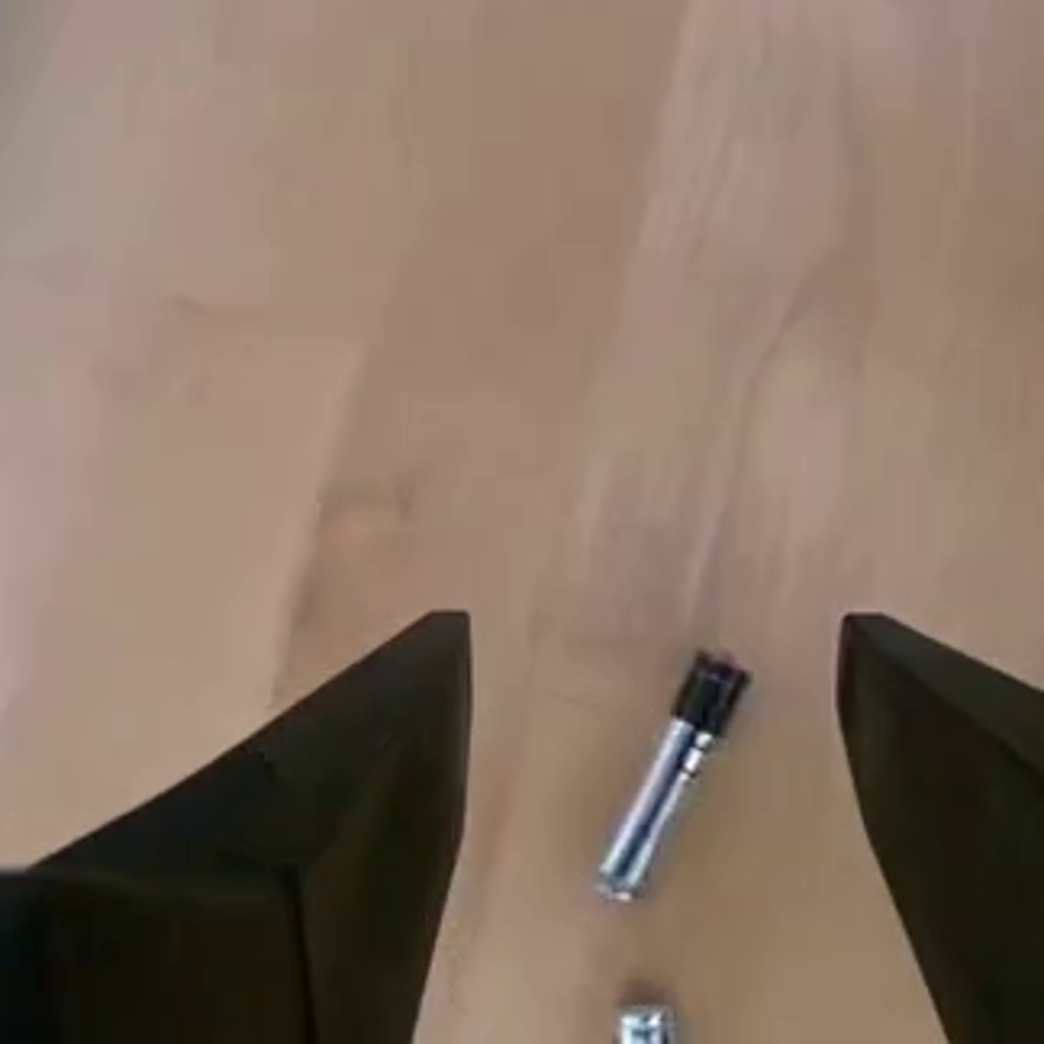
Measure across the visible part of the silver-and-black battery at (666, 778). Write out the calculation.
Actual size ≈ 4.2 cm
Endpoints: (610, 893), (726, 660)
Size in pixels = √((726 − 610)² + (893 − 660)²) = 260 px
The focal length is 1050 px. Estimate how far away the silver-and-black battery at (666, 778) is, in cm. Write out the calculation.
Depth = focal length × actual size ÷ size in pixels = 1050 × 4.2 ÷ 260 = 17.0 cm
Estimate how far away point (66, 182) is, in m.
0.21
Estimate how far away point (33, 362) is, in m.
0.21
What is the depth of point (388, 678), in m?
0.09
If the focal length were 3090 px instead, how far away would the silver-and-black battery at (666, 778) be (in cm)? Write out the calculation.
Depth = focal length × actual size ÷ size in pixels = 3090 × 4.2 ÷ 260 = 49.9 cm
